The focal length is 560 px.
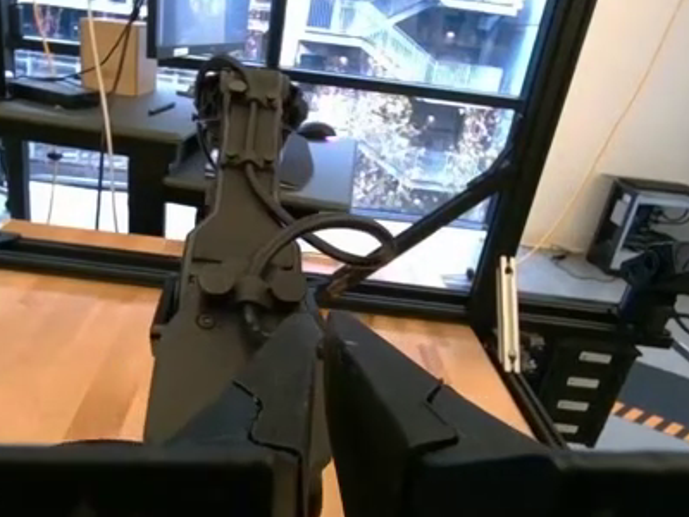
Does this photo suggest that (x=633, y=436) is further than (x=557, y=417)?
Yes

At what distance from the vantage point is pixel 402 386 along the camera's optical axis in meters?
0.07

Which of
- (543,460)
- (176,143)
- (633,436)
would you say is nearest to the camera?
(543,460)

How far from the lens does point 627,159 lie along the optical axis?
341.2 cm

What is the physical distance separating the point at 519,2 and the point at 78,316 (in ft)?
10.77

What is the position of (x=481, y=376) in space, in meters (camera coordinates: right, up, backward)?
(0.166, -0.146, -0.724)

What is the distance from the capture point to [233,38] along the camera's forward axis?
122.4 cm

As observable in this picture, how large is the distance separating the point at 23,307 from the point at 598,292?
10.048 ft

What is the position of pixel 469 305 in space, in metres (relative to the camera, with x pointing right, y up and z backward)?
(0.173, -0.066, -0.824)

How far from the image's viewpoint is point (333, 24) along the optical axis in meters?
3.17

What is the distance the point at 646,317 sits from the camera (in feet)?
2.84

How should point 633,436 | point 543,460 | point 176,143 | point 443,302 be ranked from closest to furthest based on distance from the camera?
point 543,460 → point 443,302 → point 176,143 → point 633,436

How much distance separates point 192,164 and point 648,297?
2.695ft

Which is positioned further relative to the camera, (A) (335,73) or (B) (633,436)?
(A) (335,73)

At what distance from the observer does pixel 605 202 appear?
3.50m

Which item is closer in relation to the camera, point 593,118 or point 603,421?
point 603,421

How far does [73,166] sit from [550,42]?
106.64 inches

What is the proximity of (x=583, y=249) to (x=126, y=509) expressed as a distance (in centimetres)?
385.2

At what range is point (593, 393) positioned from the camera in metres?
0.87

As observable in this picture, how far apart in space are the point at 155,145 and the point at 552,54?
689mm

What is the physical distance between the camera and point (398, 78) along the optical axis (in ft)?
11.00

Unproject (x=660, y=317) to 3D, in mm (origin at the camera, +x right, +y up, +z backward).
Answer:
(448, -84, -866)

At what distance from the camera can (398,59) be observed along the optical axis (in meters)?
3.31
